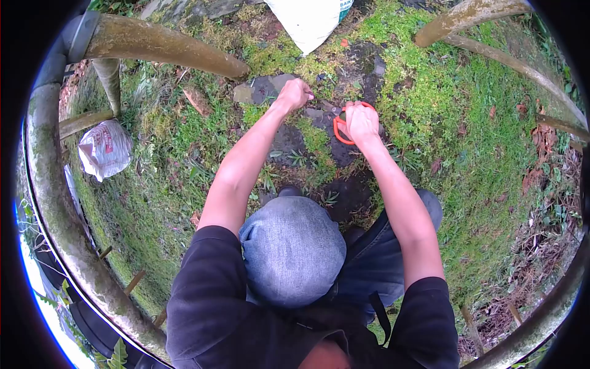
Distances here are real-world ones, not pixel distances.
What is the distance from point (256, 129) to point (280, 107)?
87 mm

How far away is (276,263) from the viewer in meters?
0.181

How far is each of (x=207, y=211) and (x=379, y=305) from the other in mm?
367

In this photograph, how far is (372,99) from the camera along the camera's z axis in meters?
0.488

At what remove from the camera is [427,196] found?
1.152 ft

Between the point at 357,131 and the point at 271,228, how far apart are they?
0.310 meters

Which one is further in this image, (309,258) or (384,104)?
(384,104)

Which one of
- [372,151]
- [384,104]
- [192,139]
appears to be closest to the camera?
[372,151]

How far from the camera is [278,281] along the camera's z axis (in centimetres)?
18.2

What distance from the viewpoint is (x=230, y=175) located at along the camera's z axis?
0.312 metres

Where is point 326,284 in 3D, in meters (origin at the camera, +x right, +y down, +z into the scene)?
(0.023, 0.111, 0.200)

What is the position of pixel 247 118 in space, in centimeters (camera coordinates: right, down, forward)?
(-18.8, -22.6, 56.2)

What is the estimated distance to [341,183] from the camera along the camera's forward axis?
0.600 metres

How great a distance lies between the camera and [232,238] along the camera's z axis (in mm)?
244

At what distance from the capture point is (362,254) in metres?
0.416

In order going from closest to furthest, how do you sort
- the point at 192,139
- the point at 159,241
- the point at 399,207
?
the point at 399,207
the point at 192,139
the point at 159,241

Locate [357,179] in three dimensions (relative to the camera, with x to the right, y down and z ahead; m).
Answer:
(0.166, -0.030, 0.590)

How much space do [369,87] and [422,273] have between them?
490 mm

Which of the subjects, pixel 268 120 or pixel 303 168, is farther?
pixel 303 168

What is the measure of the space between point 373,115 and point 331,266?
35.6cm

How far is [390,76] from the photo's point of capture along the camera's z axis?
0.453 metres

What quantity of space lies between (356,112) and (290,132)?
0.220 m
